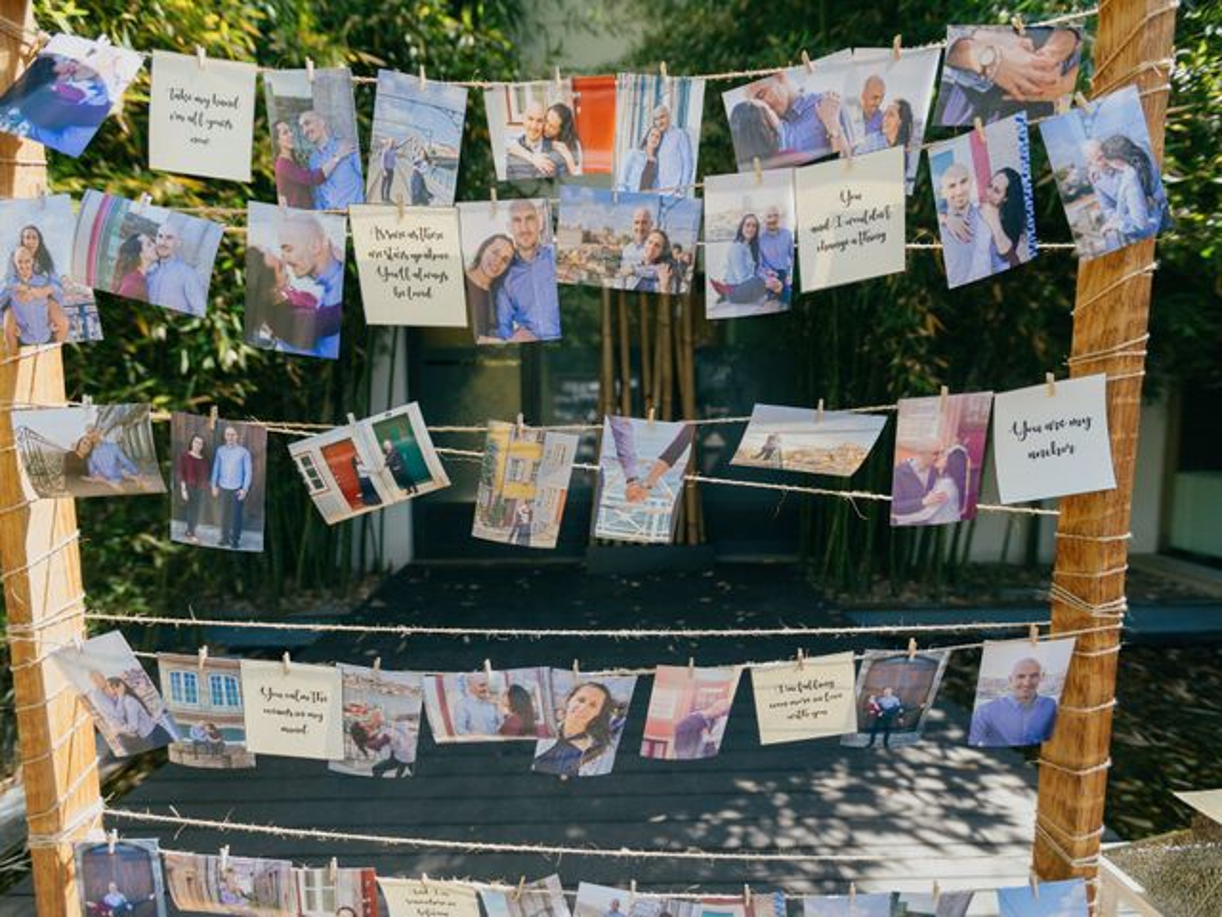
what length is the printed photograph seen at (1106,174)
14.7 cm.
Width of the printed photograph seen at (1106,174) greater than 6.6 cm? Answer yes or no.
Yes.
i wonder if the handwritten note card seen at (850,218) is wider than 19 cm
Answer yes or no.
No.
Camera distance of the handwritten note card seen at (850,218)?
104.8 cm.
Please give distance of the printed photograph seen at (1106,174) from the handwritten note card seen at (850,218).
24.9 cm.
